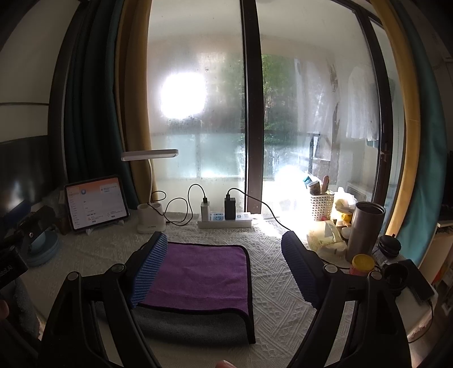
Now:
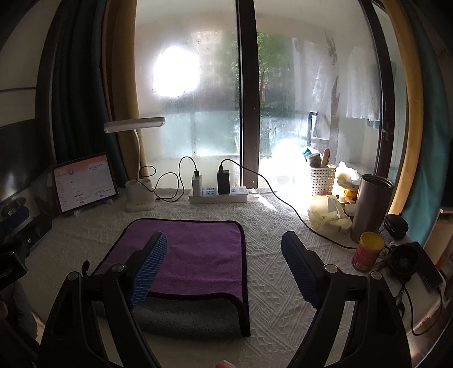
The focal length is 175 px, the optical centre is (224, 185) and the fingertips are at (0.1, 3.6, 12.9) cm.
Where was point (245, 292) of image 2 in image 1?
[250, 307]
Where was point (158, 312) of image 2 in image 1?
[175, 325]
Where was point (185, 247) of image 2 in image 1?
[196, 269]
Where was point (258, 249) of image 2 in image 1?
[261, 270]
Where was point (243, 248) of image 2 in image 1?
[248, 269]
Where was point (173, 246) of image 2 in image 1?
[185, 267]
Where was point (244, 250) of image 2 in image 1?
[249, 272]
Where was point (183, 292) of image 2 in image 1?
[196, 308]
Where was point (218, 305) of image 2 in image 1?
[227, 319]
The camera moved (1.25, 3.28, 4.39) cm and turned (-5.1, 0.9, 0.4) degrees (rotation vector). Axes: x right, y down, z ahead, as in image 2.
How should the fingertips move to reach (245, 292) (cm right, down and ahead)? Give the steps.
Same point in image 1: (250, 307)
Lens distortion: too large to triangulate
Depth ~ 24.0 cm
Right of the camera ~ 3.3 cm
Down from the camera ~ 17.2 cm
Offset = (right, down, depth) - fingertips = (3.3, 17.2, 24.0) - (0.1, 3.6, 12.9) = (3.2, 13.6, 11.1) cm
Is that point where the fingertips would close? no
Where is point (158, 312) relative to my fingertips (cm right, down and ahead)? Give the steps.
Same point in image 1: (175, 325)
Lens distortion: too large to triangulate
Depth ~ 19.0 cm
Right of the camera ~ -9.7 cm
Down from the camera ~ 18.7 cm
Offset = (right, down, depth) - fingertips = (-9.7, 18.7, 19.0) - (0.1, 3.6, 12.9) = (-9.8, 15.1, 6.1) cm
Is that point where the fingertips would close? no
